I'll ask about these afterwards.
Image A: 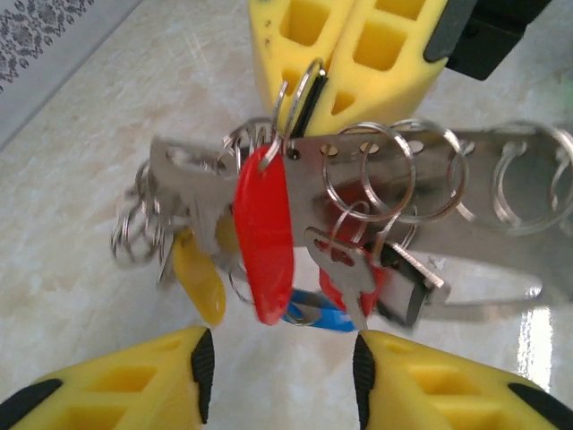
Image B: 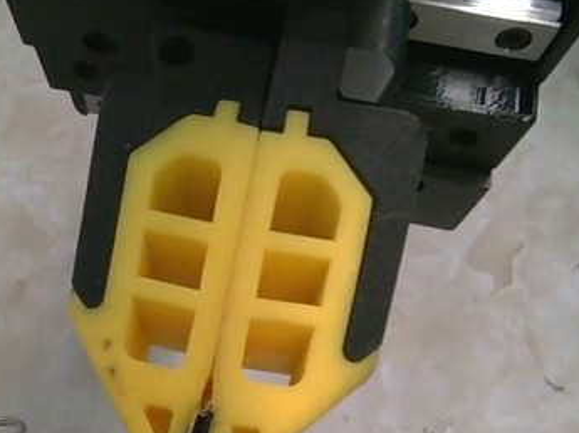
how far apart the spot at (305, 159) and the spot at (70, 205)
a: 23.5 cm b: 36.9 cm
b
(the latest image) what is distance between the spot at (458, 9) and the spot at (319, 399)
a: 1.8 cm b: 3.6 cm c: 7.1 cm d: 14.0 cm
c
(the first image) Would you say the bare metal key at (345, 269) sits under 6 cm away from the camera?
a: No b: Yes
a
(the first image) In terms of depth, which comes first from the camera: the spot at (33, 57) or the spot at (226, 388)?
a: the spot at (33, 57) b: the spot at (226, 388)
b
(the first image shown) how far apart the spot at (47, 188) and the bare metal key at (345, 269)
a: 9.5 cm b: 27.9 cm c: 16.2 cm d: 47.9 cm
d
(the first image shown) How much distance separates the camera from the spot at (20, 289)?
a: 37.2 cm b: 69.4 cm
a
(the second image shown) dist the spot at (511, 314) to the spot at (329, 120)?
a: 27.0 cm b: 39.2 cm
a
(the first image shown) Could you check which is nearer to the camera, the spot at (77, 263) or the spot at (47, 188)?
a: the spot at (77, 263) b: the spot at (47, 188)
a
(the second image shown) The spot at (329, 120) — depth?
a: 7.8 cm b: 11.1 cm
b
